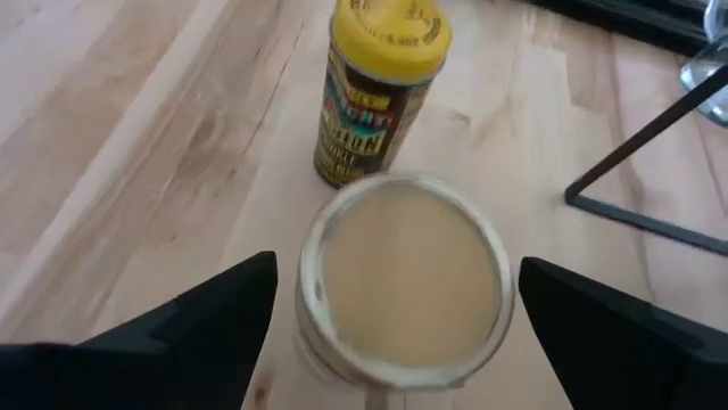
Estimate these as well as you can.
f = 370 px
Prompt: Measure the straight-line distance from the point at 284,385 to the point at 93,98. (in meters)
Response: 0.206 metres

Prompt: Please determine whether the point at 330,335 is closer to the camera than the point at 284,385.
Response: Yes

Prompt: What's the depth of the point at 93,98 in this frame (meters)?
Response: 0.225 metres

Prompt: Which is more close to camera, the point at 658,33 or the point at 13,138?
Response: The point at 13,138

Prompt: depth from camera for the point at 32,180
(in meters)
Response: 0.196 metres

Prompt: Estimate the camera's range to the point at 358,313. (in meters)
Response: 0.093 metres

